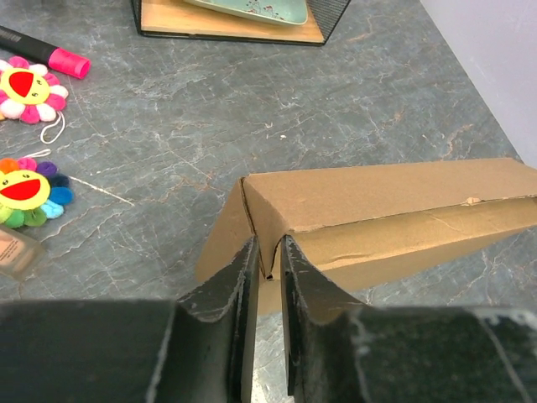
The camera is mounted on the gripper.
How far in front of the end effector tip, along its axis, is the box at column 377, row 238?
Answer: Approximately 2.6 cm.
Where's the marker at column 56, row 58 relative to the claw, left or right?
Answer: Hmm, left.
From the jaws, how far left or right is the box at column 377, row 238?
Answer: That's 6.3 cm to the right.
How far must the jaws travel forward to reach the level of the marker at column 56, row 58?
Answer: 26.5 cm forward.
